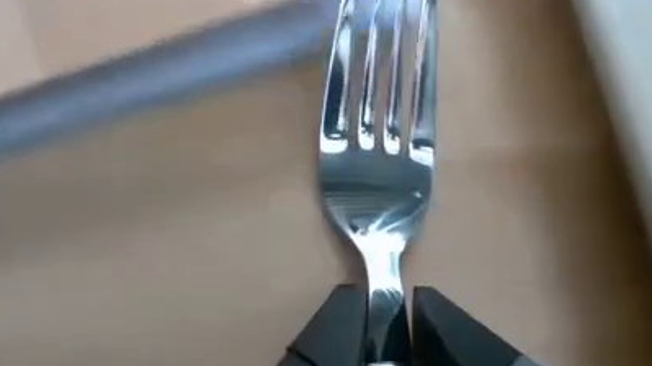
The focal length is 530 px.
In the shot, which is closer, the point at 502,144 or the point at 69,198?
the point at 69,198

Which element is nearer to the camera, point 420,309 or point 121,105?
point 420,309

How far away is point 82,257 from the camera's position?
0.339 ft

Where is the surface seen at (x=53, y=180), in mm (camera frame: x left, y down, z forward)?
(54, 0, 107)

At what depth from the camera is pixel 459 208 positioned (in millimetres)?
121

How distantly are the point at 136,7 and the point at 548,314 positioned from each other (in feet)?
0.38

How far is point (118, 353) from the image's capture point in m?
0.10

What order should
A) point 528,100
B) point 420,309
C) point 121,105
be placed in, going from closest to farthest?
point 420,309
point 121,105
point 528,100

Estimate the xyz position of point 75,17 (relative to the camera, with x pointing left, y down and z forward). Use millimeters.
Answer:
(53, -35, 117)

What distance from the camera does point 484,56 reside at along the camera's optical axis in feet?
0.45

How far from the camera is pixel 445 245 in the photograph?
0.384 feet

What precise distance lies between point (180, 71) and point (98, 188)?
31 millimetres

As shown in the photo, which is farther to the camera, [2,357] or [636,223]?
[636,223]

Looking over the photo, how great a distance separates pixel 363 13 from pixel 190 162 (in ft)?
0.18

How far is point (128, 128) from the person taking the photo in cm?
11.3

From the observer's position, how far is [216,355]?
10.1 cm

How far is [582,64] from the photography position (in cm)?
14.1

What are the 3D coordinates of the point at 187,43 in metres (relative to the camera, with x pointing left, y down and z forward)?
(0.030, -0.031, 0.121)

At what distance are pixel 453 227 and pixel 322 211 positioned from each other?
0.099 ft

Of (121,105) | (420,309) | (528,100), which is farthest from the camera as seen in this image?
(528,100)

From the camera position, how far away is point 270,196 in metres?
0.11

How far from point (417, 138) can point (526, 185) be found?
0.03m

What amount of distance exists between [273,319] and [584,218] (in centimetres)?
7.8
